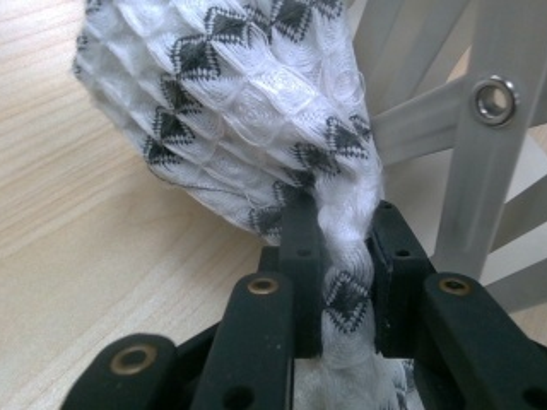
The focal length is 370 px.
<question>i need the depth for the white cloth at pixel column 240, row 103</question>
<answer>Close to 8.6 centimetres.</answer>
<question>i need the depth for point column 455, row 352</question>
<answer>Close to 5.6 centimetres.</answer>
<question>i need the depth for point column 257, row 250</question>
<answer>Close to 15.0 centimetres.</answer>
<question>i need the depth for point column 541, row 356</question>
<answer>Close to 5.1 centimetres.</answer>
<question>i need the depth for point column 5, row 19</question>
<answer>Close to 18.4 centimetres.</answer>
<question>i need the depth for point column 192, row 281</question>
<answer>Close to 14.0 centimetres.</answer>
